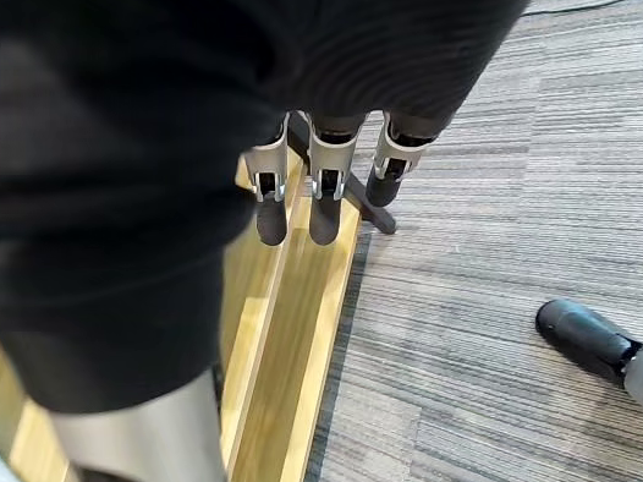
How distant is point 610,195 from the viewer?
20.00 inches

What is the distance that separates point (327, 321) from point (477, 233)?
0.872ft

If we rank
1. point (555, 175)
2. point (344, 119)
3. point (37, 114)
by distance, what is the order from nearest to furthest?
point (37, 114)
point (344, 119)
point (555, 175)

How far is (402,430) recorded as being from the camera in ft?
1.812

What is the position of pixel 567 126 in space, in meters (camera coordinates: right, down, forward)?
(0.357, -0.166, 0.554)

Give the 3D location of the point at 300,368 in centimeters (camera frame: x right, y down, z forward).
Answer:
(-3.2, 19.2, 54.7)

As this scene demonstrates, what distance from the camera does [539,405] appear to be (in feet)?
1.592

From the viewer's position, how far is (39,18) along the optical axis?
33 mm

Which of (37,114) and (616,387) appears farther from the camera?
(616,387)

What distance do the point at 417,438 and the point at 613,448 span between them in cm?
23.1

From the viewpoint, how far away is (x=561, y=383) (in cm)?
48.0

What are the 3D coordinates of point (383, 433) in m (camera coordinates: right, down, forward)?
(0.094, 0.295, 0.564)

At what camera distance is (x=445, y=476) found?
1.678 ft

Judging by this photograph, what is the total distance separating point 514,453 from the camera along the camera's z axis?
19.04 inches

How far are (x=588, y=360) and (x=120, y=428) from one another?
55.0cm

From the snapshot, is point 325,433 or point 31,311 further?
point 325,433

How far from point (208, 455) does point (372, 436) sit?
58.0 cm

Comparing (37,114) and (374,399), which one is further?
(374,399)

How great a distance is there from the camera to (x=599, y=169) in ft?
1.709

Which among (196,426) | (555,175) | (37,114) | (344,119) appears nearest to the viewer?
(37,114)

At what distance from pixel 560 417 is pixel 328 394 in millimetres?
329

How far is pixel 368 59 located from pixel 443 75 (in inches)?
0.69

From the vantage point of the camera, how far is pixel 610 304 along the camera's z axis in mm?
477
